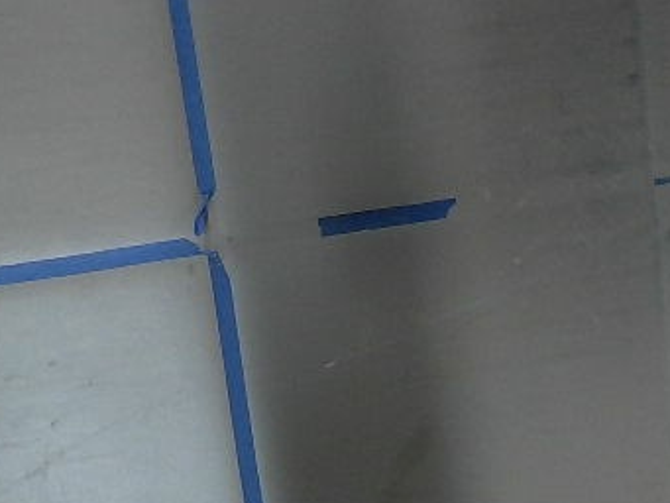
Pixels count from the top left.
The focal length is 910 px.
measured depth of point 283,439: 49.6 centimeters
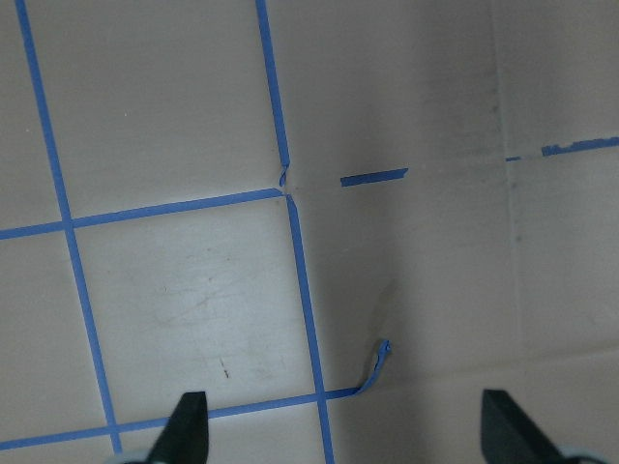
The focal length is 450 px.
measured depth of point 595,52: 48.0 centimeters
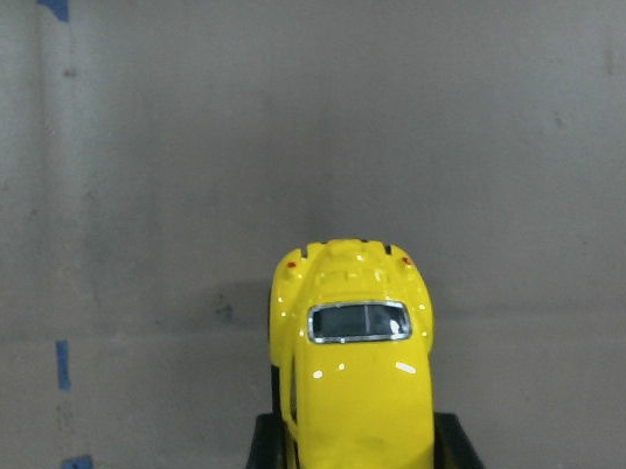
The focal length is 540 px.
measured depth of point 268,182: 19.2 centimeters
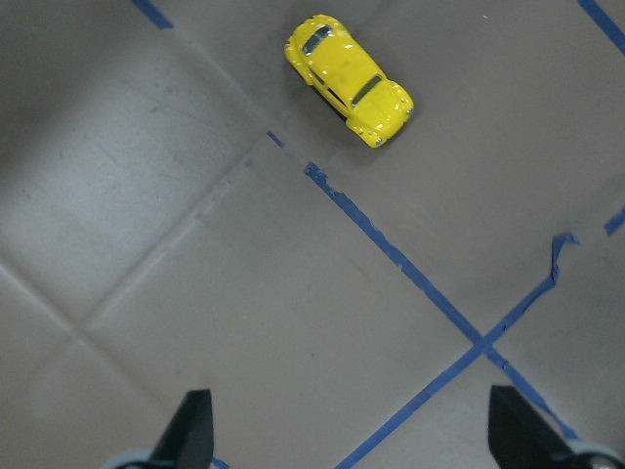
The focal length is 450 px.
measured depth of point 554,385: 38.7 centimeters
